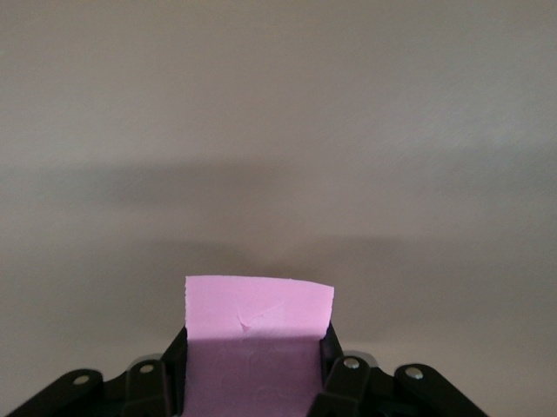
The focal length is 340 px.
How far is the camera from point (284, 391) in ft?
0.41

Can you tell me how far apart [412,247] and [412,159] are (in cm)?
6.2

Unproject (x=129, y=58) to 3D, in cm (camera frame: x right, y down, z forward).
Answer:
(-10.6, -10.6, 23.4)

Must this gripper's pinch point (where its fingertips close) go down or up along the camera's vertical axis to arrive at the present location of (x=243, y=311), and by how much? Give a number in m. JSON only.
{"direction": "up", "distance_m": 0.019}

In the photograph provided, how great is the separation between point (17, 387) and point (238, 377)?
0.871ft

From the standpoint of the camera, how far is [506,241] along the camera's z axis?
0.24m

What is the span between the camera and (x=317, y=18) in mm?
223

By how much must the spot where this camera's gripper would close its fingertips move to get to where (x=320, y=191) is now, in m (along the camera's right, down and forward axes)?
(0.039, -0.073, 0.075)

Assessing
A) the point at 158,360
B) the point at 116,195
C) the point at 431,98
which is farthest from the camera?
the point at 116,195

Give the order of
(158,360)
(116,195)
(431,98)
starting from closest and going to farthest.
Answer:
(158,360)
(431,98)
(116,195)

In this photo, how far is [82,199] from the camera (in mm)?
250

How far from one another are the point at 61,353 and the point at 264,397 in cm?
23.0

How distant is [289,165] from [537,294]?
0.20 meters

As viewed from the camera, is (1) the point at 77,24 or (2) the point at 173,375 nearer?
(2) the point at 173,375

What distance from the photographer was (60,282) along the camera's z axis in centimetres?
26.1

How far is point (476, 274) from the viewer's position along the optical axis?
0.789ft

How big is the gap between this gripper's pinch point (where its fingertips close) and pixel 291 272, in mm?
88

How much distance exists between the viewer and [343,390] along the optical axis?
0.10 meters

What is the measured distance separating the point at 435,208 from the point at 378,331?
0.10m

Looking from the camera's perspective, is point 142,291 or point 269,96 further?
point 142,291

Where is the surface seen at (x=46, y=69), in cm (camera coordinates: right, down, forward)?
(-16.7, -10.0, 23.9)

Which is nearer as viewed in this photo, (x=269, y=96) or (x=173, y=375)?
(x=173, y=375)

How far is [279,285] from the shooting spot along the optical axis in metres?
0.14

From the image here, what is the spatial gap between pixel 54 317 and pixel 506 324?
346 mm

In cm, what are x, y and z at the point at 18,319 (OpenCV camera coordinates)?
(-21.0, 8.8, 26.8)

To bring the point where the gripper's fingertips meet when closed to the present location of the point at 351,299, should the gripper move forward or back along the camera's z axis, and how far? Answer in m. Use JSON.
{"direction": "forward", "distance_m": 0.085}

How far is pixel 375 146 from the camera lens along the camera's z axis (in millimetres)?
232
